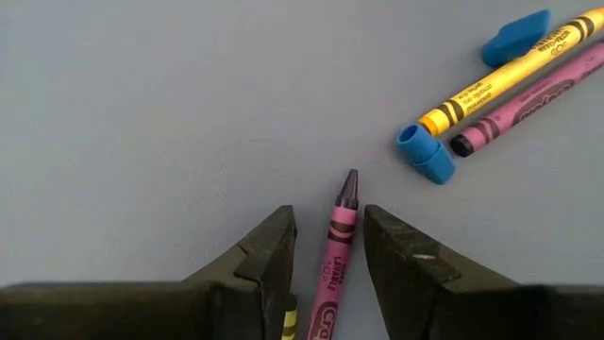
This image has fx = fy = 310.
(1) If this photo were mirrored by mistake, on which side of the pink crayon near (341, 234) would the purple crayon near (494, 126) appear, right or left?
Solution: left
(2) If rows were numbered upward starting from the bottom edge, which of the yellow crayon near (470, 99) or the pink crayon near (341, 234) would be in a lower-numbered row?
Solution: the pink crayon
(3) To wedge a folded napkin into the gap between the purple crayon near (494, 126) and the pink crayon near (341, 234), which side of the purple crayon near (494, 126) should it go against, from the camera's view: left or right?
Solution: left
